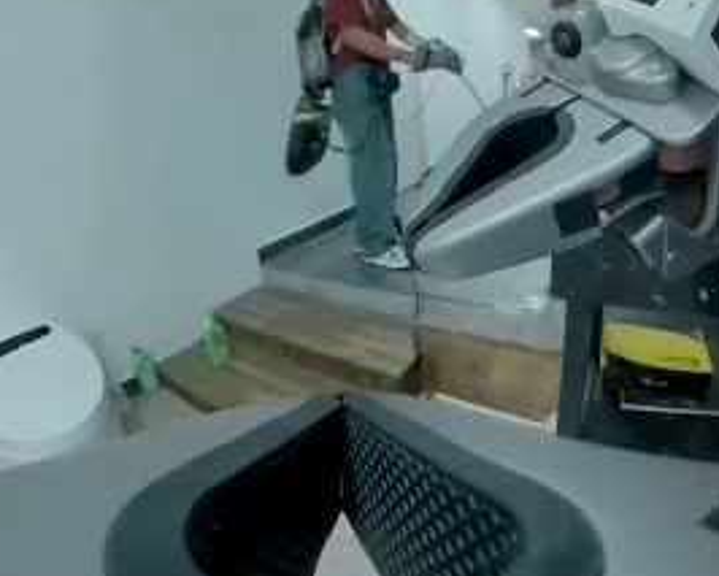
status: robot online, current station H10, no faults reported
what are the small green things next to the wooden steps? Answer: they look like green bottles.
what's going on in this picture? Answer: a person in a red top and jeans stands on a raised platform above some wooden steps, with a robot gripper in the foreground and another grey robot arm on the right.
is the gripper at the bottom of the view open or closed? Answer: it looks closed
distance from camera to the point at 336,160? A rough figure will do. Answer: 252 cm
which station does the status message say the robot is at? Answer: the robot is at station H10.
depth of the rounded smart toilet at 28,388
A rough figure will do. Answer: 93 cm
